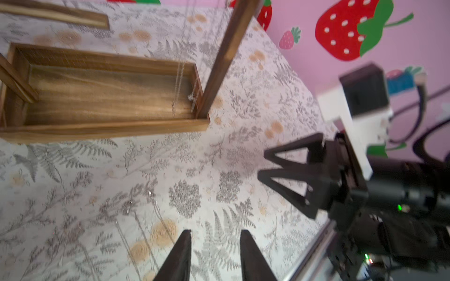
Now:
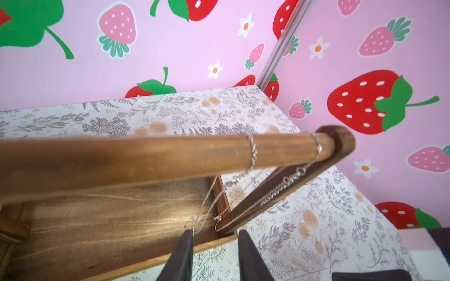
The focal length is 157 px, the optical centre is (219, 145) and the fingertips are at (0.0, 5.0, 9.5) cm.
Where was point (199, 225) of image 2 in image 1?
[180, 115]
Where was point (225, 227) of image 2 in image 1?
[199, 110]
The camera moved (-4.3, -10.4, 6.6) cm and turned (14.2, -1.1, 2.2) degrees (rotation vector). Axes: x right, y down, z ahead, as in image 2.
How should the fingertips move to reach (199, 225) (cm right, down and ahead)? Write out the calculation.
In image 1: (180, 115)
Lens distortion: small, but non-square pixels can throw off triangulation
Depth ≈ 27.8 cm
Right of the camera ≈ -3.5 cm
Down from the camera ≈ 13.2 cm
Offset = (right, down, depth) - fingertips = (-3.5, 13.2, 27.8) - (0.0, 5.0, 9.5) = (-3.5, 8.2, 18.3) cm
Between the fingers? no
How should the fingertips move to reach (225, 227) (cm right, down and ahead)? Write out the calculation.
In image 1: (199, 110)
Lens distortion: small, but non-square pixels can throw off triangulation
Depth ≈ 25.4 cm
Right of the camera ≈ 1.0 cm
Down from the camera ≈ 12.4 cm
Offset = (right, down, depth) - fingertips = (1.0, 12.4, 25.4) - (0.0, 5.0, 9.5) = (1.0, 7.4, 15.9) cm
Between the fingers? no
